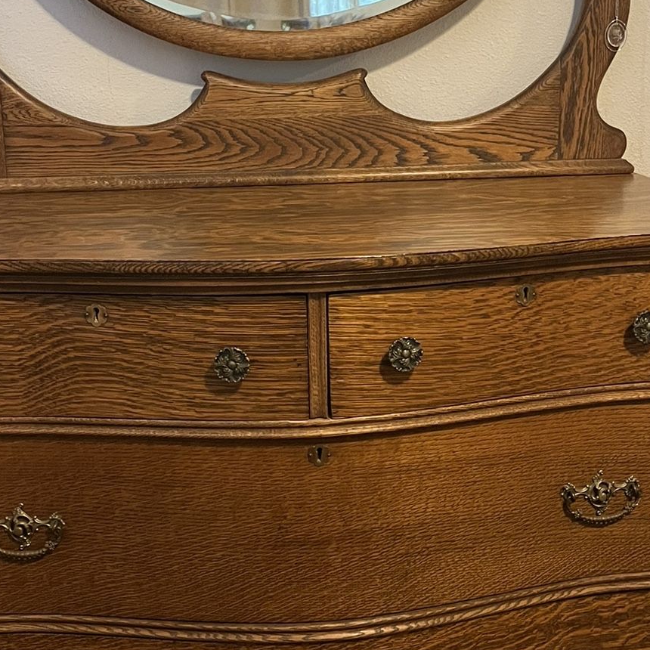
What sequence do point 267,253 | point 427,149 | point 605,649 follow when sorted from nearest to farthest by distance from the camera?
point 267,253, point 605,649, point 427,149

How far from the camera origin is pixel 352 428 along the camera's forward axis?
1233mm

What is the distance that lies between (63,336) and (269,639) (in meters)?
0.45

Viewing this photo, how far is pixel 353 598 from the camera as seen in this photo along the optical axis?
130 cm

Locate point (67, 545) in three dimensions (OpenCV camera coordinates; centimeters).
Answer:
(-32, 27, 129)

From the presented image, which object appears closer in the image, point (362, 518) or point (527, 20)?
point (362, 518)

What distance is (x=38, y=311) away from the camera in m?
1.21

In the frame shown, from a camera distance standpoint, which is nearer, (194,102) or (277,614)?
(277,614)

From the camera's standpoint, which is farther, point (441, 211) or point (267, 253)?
point (441, 211)

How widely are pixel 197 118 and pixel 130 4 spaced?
202 millimetres

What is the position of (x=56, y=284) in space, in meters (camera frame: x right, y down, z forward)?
(-0.31, -0.05, 1.19)

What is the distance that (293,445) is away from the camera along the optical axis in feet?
4.06

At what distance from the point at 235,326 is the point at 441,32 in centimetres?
77

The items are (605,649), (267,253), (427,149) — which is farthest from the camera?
(427,149)

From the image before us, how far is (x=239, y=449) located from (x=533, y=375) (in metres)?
0.37

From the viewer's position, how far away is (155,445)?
125cm

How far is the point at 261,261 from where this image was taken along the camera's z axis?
3.76ft

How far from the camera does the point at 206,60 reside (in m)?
1.69

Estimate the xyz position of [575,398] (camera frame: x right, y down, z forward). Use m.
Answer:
(0.31, 0.09, 1.31)

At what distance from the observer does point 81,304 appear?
47.5 inches

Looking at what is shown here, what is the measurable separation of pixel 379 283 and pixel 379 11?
64cm

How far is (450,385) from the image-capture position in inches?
49.3

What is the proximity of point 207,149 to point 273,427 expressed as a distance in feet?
1.96
